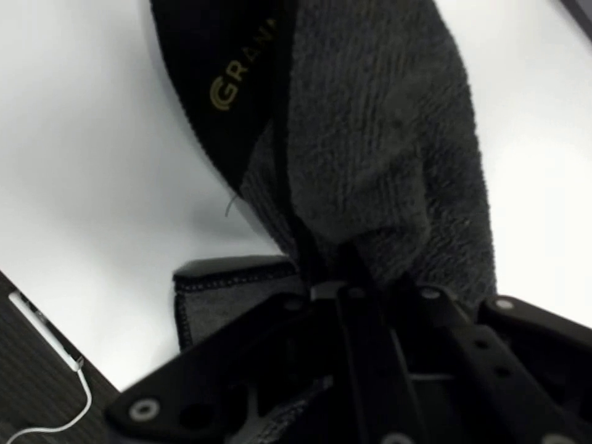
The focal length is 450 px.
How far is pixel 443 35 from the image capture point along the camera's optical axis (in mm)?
145

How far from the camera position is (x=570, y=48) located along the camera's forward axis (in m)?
0.16

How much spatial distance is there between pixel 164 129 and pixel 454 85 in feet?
0.34

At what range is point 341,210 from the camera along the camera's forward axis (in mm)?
146

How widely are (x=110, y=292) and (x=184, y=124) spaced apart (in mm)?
78

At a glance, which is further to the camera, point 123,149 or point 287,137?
point 123,149

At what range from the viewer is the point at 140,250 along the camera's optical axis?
0.594 feet

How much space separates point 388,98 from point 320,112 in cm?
2.2

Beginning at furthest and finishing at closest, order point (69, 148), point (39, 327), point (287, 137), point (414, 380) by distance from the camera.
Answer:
point (39, 327), point (69, 148), point (287, 137), point (414, 380)

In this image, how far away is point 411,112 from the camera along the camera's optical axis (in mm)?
145

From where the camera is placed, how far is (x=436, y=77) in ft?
0.48

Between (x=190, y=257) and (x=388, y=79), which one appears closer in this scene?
(x=388, y=79)

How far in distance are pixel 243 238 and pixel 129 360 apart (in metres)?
0.08

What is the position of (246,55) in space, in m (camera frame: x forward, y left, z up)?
(0.152, 0.017, 0.056)

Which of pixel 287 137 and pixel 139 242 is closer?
pixel 287 137

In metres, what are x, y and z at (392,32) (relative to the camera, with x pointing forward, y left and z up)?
(0.141, -0.030, 0.059)

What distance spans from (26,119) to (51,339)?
1.06 meters

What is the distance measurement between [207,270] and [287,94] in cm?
8.0

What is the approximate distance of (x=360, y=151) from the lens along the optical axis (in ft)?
0.47

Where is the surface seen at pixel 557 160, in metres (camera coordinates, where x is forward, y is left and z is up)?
(0.174, -0.098, 0.023)

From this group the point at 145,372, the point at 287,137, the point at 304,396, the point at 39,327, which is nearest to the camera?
the point at 304,396

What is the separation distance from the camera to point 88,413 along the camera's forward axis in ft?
3.69

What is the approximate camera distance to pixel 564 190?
0.582 feet
